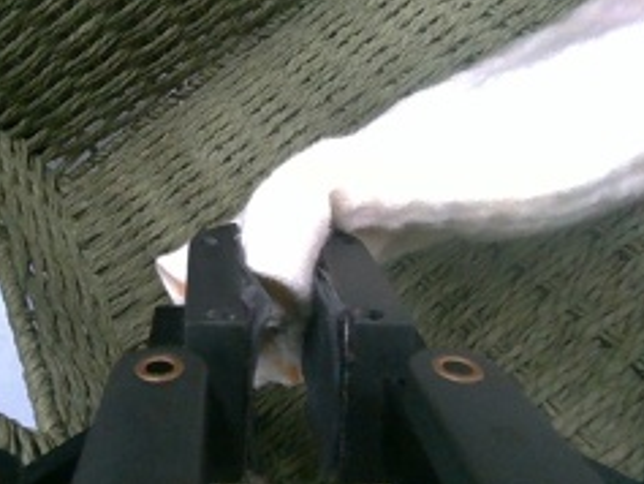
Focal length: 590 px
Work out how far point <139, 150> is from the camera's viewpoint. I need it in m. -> 0.282 meters
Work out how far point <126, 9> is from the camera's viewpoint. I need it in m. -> 0.247 meters
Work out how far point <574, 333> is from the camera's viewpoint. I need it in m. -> 0.194 meters
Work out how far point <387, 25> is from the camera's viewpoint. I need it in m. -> 0.277 meters
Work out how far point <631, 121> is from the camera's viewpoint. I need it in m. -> 0.135 meters
